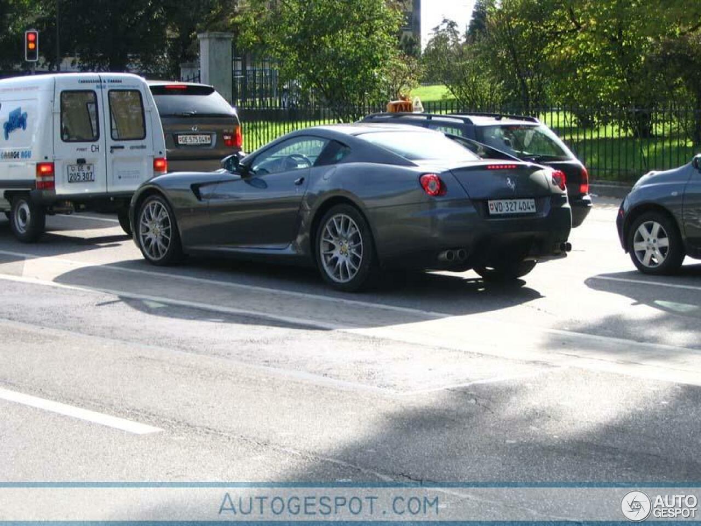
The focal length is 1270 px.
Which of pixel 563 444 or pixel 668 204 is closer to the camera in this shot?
pixel 563 444

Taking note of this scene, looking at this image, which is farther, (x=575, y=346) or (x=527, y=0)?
(x=527, y=0)

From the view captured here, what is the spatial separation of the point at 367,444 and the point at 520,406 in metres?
1.11

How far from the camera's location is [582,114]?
26016 millimetres

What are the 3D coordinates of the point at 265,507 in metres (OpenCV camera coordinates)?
(-0.34, 0.97, 5.07)

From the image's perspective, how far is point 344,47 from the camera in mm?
38156

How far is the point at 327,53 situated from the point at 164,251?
2624cm

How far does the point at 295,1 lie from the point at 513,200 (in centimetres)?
3015

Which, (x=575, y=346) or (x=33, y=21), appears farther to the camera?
(x=33, y=21)

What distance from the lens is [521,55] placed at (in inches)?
1556

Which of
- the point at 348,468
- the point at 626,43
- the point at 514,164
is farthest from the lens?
the point at 626,43

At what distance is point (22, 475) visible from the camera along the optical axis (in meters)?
5.53

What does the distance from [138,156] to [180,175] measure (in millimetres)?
3073

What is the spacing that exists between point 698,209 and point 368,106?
58.6 feet

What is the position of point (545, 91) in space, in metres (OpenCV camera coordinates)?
(6.07, -5.35, 39.69)

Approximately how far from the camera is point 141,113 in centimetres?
1555

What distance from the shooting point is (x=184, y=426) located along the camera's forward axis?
636 cm

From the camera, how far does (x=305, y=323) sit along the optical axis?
9.48m

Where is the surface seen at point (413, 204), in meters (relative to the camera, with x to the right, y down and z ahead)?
(0.51, -0.48, 10.32)

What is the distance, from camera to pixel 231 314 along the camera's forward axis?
9.92 m

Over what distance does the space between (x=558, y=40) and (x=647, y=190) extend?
26.6 metres

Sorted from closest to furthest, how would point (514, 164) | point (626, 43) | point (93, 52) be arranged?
point (514, 164) < point (626, 43) < point (93, 52)

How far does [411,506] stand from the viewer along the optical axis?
5.07 m
